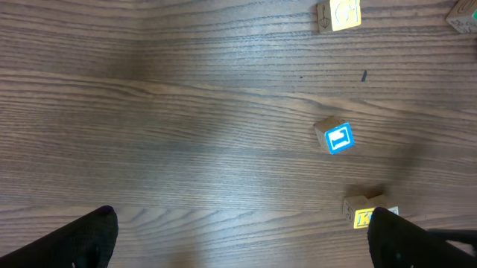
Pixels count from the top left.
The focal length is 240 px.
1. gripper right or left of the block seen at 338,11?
left
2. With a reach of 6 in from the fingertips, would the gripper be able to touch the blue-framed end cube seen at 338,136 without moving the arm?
no
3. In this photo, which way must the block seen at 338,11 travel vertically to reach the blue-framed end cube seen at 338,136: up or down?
down
